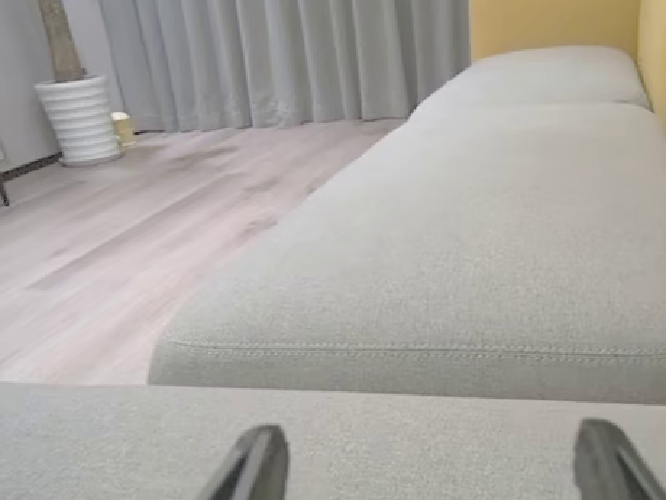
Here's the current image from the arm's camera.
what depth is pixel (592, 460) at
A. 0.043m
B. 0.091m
B

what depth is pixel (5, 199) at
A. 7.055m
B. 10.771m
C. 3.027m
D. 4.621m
C

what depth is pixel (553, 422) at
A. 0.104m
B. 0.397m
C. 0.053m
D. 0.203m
B

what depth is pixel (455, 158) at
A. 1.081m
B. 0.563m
A

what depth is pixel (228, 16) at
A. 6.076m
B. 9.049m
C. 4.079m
C

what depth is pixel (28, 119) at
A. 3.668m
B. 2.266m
A

